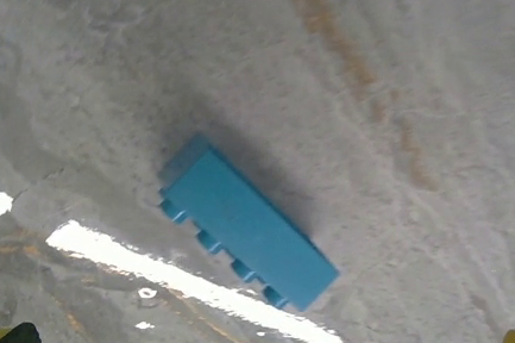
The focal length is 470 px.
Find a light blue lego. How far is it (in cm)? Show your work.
Position in the image: (247, 225)
Opposite edges: (169, 161), (314, 300)
Size in pixels = √((314 − 169)² + (300 − 161)²) = 201 px
Actual size ≈ 6.9 cm
Depth = focal length × actual size ÷ size in pixels = 470 × 6.9 ÷ 201 = 16.1 cm
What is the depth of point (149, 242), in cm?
17.4
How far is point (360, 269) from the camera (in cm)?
19.8
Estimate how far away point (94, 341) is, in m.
0.179
